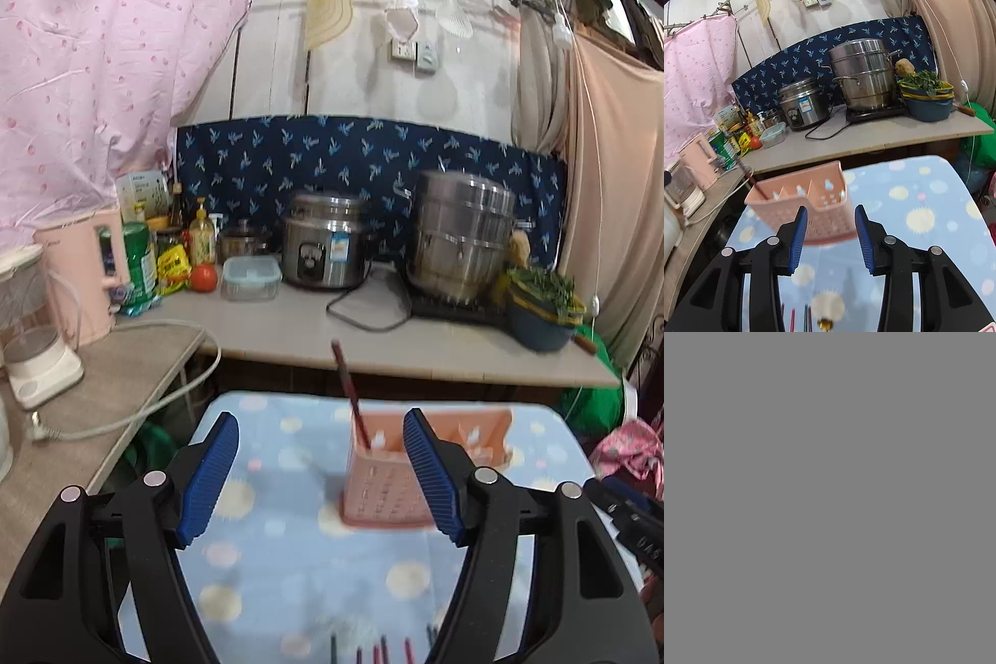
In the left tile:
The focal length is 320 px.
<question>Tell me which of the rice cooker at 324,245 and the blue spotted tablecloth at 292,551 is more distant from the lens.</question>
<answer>The rice cooker is further.</answer>
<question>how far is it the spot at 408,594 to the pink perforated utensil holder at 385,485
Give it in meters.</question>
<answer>Looks like 0.142 m.</answer>
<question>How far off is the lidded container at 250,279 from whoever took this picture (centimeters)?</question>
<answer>73.7 cm, roughly.</answer>
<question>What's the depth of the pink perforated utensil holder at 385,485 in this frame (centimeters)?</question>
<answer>I'd estimate 28.4 cm.</answer>
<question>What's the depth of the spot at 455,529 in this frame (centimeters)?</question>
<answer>The depth is 6.2 cm.</answer>
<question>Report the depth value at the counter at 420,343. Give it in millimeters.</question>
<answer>Roughly 673 mm.</answer>
